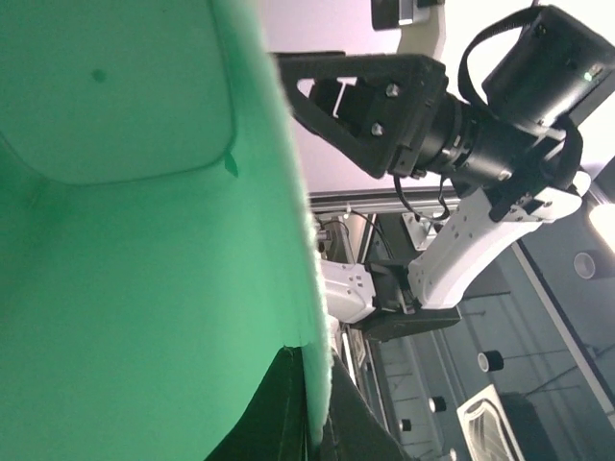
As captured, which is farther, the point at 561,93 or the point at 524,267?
the point at 524,267

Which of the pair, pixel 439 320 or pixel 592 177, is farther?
pixel 592 177

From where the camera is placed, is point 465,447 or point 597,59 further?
point 465,447

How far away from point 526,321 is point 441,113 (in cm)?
351.3

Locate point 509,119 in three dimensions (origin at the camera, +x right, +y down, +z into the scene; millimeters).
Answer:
(140, -79, 257)

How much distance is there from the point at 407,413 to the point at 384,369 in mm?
455

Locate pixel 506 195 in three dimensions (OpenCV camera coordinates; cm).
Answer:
(16.5, -3.2, 30.7)

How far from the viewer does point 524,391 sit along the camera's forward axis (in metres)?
3.171

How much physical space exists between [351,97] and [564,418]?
143.72 inches

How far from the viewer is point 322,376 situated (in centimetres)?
6.9

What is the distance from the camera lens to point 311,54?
194 mm

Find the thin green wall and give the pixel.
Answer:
(115,239)

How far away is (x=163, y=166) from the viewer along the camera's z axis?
8.61 inches

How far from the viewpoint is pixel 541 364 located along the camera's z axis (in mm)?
3042

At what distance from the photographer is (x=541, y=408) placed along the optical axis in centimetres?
305.4

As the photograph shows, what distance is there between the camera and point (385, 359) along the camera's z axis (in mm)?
3608

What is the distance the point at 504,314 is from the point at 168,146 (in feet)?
12.271

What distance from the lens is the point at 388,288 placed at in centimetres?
48.0
